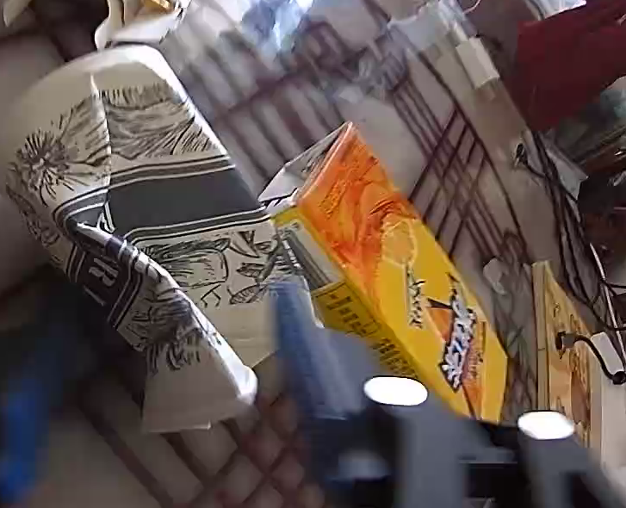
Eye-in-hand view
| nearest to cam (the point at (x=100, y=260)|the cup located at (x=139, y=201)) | The point at (x=100, y=260) |
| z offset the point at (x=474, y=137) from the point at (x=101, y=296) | 0.301 meters |
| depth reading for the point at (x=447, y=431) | 0.077 meters |
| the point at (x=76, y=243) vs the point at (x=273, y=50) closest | The point at (x=76, y=243) |
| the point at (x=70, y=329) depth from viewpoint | 0.094 meters |
